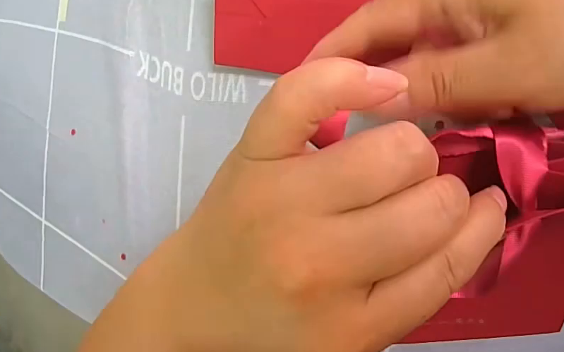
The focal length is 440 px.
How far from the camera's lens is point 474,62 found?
12.8 centimetres

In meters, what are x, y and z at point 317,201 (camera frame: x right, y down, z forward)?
(0.009, 0.007, 0.113)

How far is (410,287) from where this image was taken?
0.12 metres

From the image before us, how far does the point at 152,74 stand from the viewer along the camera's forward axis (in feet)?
0.97

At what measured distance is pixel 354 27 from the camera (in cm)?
17.7

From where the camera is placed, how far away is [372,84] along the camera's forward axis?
112 millimetres

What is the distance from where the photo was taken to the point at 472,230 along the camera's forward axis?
0.13 m

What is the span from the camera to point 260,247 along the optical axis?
0.383ft

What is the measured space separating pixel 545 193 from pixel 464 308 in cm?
8.2

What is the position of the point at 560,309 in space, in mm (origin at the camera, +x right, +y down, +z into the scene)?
(155, 70, 196)

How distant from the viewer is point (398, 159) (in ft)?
0.37

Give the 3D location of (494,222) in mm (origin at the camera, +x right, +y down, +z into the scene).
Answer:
(70, 14, 130)

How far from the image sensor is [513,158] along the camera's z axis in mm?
143
